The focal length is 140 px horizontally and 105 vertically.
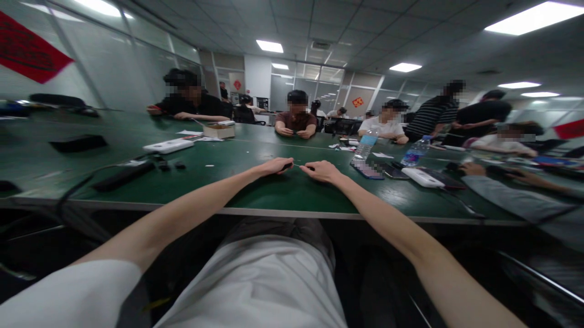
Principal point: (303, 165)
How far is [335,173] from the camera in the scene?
404 millimetres

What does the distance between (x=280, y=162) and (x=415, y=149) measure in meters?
0.68

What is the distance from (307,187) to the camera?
40.0 cm

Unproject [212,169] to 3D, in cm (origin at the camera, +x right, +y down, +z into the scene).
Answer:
(-28.8, 1.8, 44.8)

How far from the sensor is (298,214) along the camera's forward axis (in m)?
0.30

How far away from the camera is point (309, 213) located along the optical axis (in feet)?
0.98

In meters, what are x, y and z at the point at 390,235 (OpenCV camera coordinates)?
(0.161, 0.172, 0.260)

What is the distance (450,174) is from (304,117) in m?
1.19

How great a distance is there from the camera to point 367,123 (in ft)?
5.06

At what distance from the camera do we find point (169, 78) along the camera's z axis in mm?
1059

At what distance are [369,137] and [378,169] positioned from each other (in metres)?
0.19

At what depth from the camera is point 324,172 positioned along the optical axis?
40.1 cm

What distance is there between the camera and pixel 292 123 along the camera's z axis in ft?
4.60

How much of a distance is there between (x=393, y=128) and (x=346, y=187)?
66.15 inches

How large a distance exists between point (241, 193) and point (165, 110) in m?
1.34

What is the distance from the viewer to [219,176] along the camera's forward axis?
424mm

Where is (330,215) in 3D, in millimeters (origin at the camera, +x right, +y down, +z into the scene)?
(59, 146, 306)
